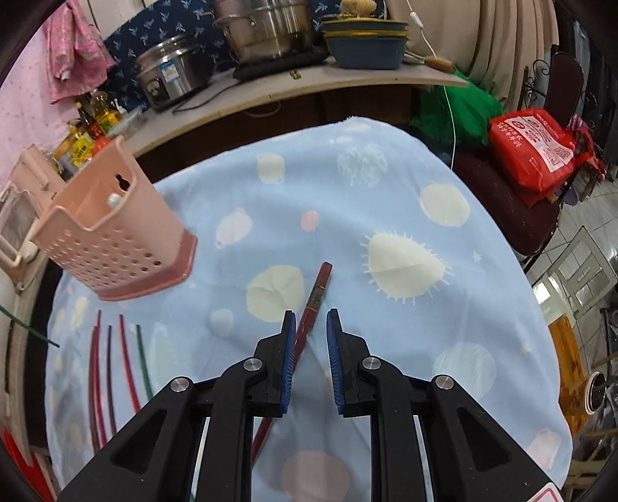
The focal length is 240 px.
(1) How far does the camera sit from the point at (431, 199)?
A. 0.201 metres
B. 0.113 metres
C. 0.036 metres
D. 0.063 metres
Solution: A
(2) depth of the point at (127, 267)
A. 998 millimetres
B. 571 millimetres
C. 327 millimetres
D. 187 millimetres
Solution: D
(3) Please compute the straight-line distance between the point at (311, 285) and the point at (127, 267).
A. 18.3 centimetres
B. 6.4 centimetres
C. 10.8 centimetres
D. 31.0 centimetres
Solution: A
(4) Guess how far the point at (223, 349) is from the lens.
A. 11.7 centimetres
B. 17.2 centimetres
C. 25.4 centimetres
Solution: B
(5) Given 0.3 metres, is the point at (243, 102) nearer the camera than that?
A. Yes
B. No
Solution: B
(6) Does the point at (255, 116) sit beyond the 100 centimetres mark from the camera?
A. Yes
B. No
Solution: B
